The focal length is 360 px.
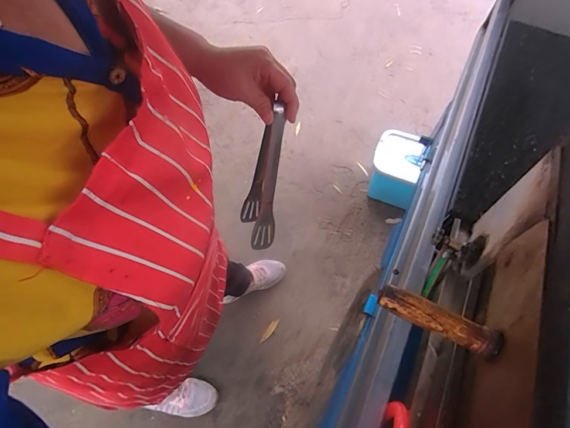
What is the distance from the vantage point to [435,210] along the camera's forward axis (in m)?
0.66

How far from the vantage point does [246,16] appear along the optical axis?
235.4 cm

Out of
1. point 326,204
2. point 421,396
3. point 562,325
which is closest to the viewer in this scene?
point 562,325

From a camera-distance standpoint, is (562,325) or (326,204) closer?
(562,325)

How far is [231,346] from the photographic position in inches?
47.74

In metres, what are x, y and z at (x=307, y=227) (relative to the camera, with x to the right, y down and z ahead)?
(0.096, 0.057, 1.551)

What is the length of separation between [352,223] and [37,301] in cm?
142.0

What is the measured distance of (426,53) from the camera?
2.16 m

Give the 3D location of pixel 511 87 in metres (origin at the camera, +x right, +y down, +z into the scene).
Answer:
(0.493, -0.276, 0.813)

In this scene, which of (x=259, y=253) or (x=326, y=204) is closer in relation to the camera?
(x=259, y=253)

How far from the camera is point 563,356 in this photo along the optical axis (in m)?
0.28

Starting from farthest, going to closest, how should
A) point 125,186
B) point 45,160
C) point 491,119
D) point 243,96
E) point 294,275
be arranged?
point 294,275
point 491,119
point 243,96
point 125,186
point 45,160

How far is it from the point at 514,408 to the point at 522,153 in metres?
0.54

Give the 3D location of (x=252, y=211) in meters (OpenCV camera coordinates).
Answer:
(-0.054, -0.003, 0.597)

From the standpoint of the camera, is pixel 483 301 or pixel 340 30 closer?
pixel 483 301

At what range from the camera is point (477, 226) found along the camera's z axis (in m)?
0.59

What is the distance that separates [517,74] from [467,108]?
0.13 metres

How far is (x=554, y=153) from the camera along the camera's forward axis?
1.458 ft

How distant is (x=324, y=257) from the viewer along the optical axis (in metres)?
1.47

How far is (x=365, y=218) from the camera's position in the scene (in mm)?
1552

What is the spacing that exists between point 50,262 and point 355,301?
3.615 feet

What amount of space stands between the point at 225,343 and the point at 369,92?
1586mm

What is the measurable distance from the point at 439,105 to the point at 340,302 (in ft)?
4.01
